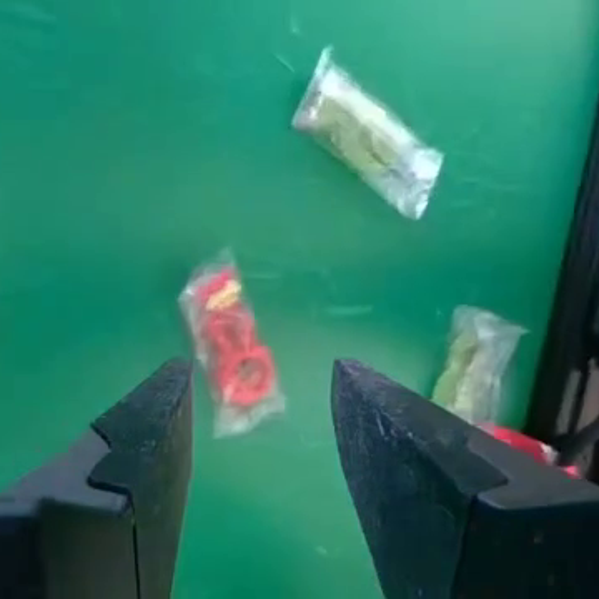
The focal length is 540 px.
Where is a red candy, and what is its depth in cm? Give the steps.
Location: (228, 346)
Edges: (207, 263), (253, 429)
Span in pixels = sqrt((253 - 207)^2 + (429 - 263)^2) = 172 px
True span ≈ 7.5 cm
Distance = focal length * true span / span in pixels = 540 * 7.5 / 172 = 23.5 cm
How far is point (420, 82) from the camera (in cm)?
25.1
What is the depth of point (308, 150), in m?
0.237
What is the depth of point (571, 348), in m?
0.273
